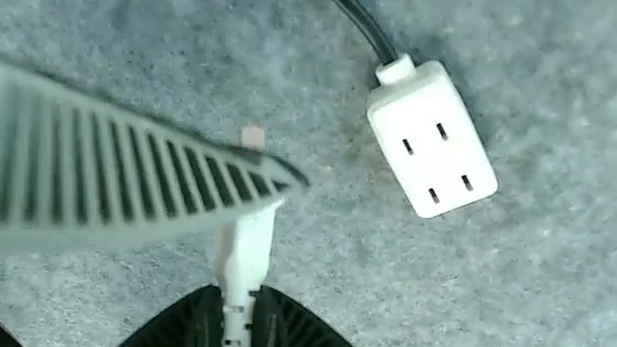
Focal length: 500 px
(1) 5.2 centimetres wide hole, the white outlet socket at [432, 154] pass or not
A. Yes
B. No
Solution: A
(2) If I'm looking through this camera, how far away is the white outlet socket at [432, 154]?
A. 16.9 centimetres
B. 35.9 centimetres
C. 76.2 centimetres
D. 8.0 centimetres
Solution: A
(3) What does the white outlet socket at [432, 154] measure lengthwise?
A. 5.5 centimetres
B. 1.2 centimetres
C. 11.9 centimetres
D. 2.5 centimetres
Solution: A
